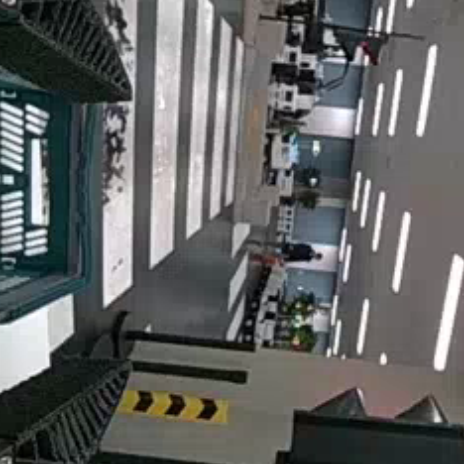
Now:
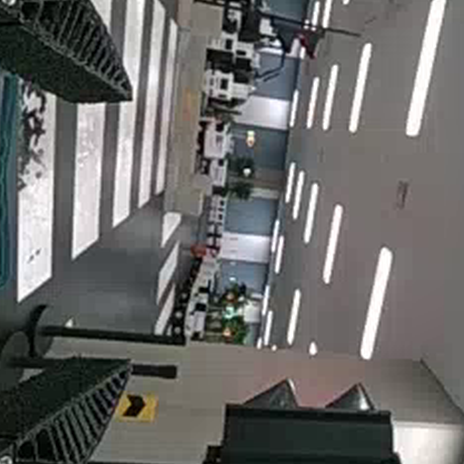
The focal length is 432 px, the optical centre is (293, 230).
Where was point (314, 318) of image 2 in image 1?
[383, 328]
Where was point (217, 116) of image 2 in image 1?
[282, 127]
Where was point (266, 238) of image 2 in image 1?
[334, 247]
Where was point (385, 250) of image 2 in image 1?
[457, 258]
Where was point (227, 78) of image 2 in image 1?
[291, 90]
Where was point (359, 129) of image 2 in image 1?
[427, 133]
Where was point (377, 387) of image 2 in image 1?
[451, 401]
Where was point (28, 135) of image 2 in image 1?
[111, 153]
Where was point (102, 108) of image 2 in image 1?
[175, 126]
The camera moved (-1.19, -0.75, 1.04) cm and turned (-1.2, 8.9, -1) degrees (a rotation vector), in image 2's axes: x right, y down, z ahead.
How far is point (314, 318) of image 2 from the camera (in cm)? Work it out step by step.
In image 1: (383, 328)
Lens distortion: small
Without the rotation = (383, 328) rotated by (1.2, -8.9, 1) degrees = (313, 318)
Parallax in x = 313 - 314 = -1 px, too small to triangulate
Estimated depth ≈ 741.5 cm
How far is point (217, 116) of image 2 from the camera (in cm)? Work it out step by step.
In image 1: (282, 127)
Lens distortion: small
Without the rotation = (282, 127) rotated by (1.2, -8.9, 1) degrees = (216, 115)
Parallax in x = 216 - 217 = -1 px, too small to triangulate
Estimated depth ≈ 936.5 cm
